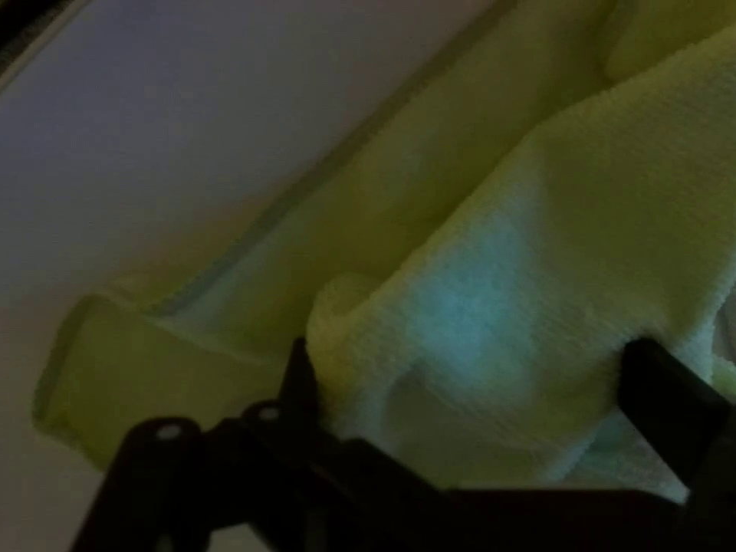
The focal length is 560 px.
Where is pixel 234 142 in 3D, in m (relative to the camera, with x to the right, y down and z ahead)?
(-0.037, -0.037, 0.155)

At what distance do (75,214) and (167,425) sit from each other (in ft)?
0.26

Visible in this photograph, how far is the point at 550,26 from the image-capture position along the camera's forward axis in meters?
0.15

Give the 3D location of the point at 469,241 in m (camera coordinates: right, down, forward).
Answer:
(0.024, -0.008, 0.134)

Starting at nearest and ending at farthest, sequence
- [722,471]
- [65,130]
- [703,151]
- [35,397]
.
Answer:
[722,471] → [703,151] → [65,130] → [35,397]

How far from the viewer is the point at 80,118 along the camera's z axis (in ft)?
0.49

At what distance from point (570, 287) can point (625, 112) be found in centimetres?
4.3

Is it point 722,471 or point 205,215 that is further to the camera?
point 205,215

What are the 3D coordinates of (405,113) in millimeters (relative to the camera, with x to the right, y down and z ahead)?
(10, -45, 156)

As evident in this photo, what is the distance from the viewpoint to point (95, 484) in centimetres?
18.3

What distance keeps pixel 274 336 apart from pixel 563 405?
8.5 centimetres

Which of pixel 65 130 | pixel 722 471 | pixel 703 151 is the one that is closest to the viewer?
pixel 722 471

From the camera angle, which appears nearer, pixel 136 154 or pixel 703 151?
pixel 703 151

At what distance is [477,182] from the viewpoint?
161mm

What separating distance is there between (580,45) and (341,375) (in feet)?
0.36

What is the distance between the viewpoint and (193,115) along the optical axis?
152 mm

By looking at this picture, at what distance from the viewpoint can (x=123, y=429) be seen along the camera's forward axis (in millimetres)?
177

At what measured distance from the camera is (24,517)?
7.22 inches

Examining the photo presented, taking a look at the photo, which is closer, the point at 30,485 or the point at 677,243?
the point at 677,243

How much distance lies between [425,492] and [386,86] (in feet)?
0.36

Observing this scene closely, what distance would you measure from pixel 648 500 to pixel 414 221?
94mm

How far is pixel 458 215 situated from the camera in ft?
0.44

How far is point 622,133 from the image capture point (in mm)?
130
